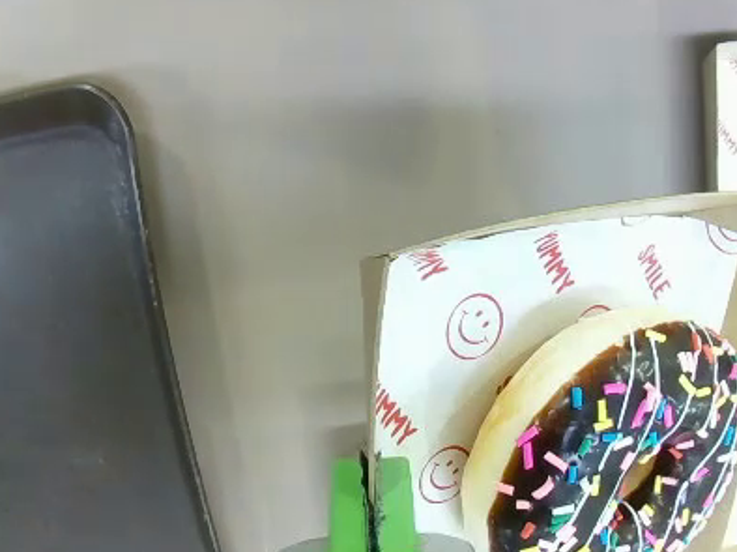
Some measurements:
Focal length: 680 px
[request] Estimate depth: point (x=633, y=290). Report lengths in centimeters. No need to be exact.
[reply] ~17 cm
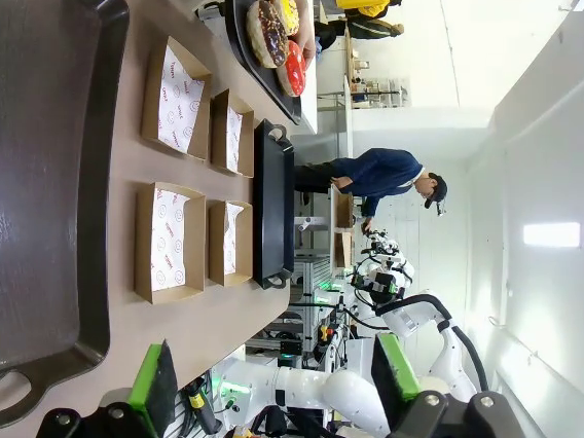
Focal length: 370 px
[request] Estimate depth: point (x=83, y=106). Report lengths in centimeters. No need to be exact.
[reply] ~32 cm
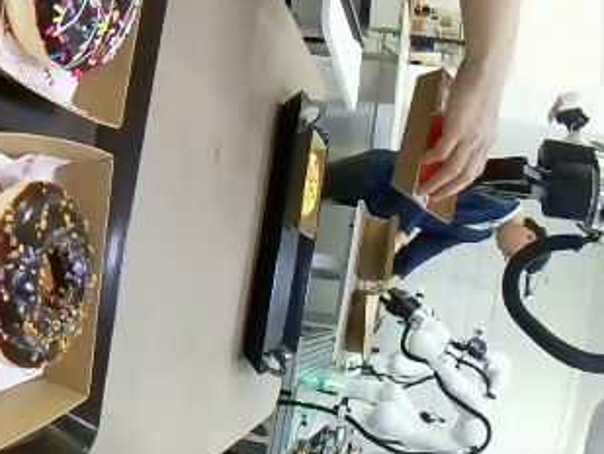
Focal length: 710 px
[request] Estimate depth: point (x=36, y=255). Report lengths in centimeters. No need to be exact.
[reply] ~31 cm
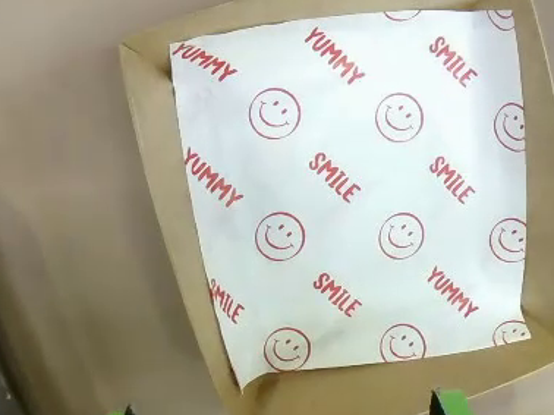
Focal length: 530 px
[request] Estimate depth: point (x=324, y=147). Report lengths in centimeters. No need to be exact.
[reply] ~19 cm
